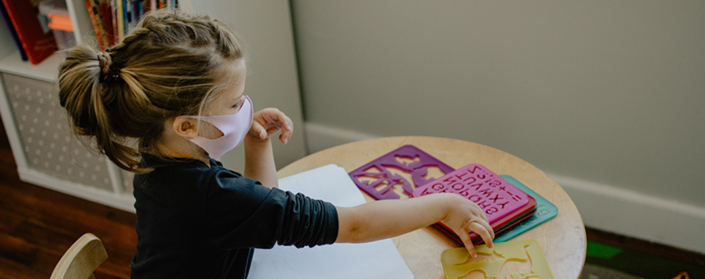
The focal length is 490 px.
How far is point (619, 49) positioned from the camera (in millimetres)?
1352

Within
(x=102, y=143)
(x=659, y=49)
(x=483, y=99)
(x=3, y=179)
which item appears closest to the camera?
(x=102, y=143)

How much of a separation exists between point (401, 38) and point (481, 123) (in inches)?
15.6

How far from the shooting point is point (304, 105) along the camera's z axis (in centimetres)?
196

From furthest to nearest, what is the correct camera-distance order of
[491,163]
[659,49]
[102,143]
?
[659,49]
[491,163]
[102,143]

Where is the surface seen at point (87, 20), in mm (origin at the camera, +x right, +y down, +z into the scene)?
(-803, -361, 1475)

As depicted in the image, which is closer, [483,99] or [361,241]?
[361,241]

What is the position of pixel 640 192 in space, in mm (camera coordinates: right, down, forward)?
(927, 170, 1568)

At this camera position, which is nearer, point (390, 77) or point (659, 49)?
point (659, 49)

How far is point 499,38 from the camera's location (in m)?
1.47

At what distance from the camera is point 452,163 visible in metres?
1.08

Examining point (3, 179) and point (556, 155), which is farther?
point (3, 179)

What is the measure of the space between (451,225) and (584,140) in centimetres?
92

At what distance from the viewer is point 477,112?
164 cm

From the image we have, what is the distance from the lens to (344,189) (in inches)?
39.4

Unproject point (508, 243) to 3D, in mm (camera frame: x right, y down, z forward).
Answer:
(271, 179, 842)

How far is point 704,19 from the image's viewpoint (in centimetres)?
124

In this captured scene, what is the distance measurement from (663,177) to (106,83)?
1560mm

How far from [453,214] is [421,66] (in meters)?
0.90

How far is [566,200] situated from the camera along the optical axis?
0.96 metres

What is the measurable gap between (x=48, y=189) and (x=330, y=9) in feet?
4.49

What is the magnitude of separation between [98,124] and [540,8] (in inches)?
46.6

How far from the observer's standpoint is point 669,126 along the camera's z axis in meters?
1.41
